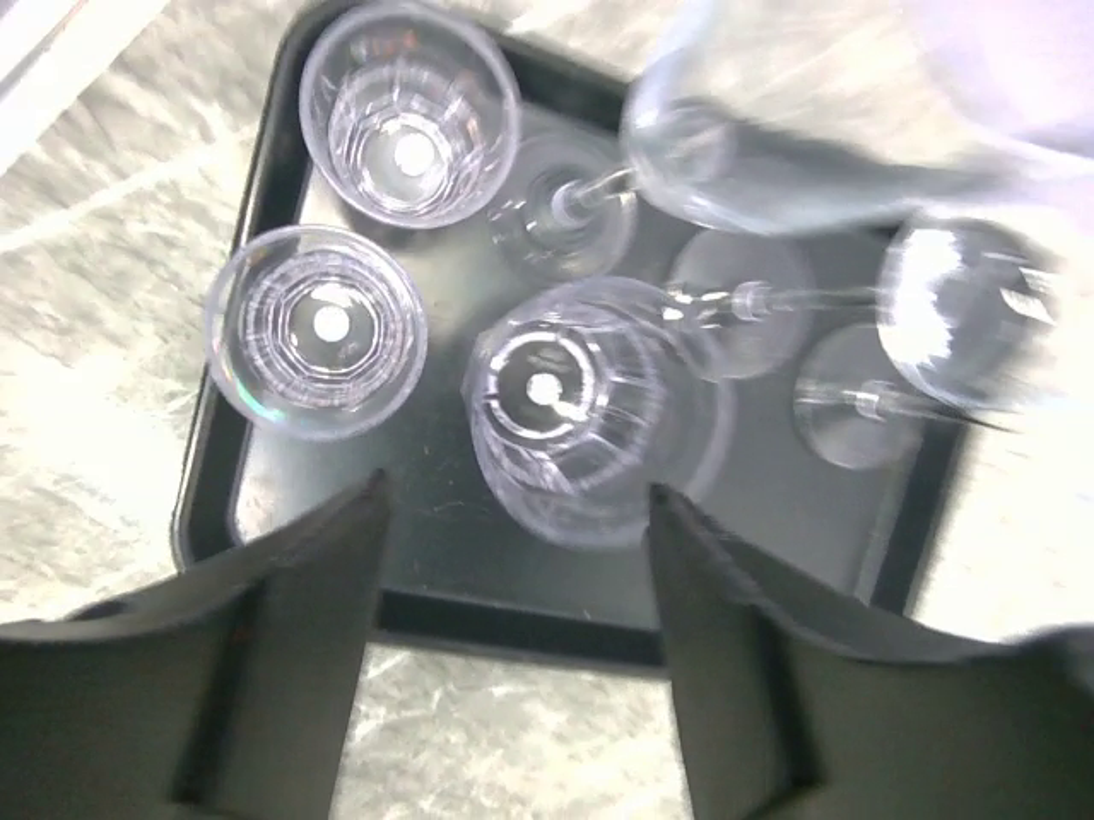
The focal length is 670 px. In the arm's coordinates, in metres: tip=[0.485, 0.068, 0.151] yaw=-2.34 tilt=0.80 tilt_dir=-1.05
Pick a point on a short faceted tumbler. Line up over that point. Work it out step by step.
Short faceted tumbler: pixel (313, 315)
Spot straight below the gripper: (441, 416)
Gap right in the picture ≈ -0.050 m
Gap up in the picture ≈ 0.042 m
Picture right, in the arm's axes = (cos(yaw), sin(yaw)) = (cos(-2.34), sin(-2.34)) = (-0.696, -0.718)
Picture up, in the arm's axes = (-sin(yaw), cos(yaw)) = (0.718, -0.696)
Move = gap right × picture right + gap up × picture up = -0.050 × (-0.696, -0.718) + 0.042 × (0.718, -0.696) = (0.065, 0.007) m
Goal = tip + move = (0.485, 0.068) + (0.065, 0.007) = (0.550, 0.075) m
Distance to move = √(0.065² + 0.007²) = 0.065 m
Lined up before the move (within 0.02 m)? 0.065 ≥ 0.02, so no
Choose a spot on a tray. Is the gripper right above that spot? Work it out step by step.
Tray: pixel (472, 585)
Spot straight below the gripper: (441, 416)
Gap right in the picture ≈ 0.013 m
Gap up in the picture ≈ -0.075 m
Picture right, in the arm's axes = (cos(yaw), sin(yaw)) = (cos(-2.34), sin(-2.34)) = (-0.696, -0.718)
Picture up, in the arm's axes = (-sin(yaw), cos(yaw)) = (0.718, -0.696)
Move = gap right × picture right + gap up × picture up = 0.013 × (-0.696, -0.718) + (-0.075) × (0.718, -0.696) = (-0.063, 0.043) m
Goal = tip + move = (0.485, 0.068) + (-0.063, 0.043) = (0.422, 0.111) m
Distance to move = √((-0.063)² + 0.043²) = 0.076 m
Lined up (within 0.02 m)? 0.076 ≥ 0.02, so no
